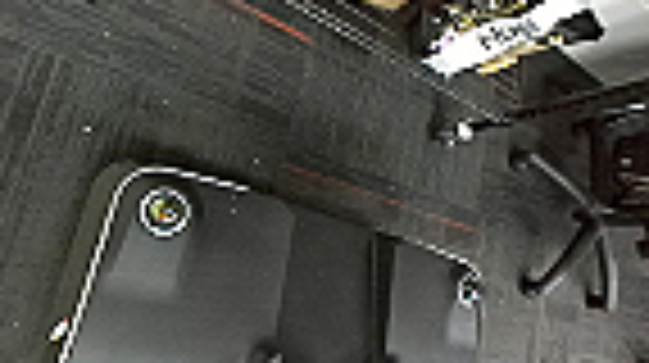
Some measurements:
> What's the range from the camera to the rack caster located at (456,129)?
108.4 cm
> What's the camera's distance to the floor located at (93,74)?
71.1 cm
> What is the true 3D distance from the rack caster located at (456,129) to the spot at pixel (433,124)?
7.9 cm
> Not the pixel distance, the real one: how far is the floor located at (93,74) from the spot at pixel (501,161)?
112.7 cm
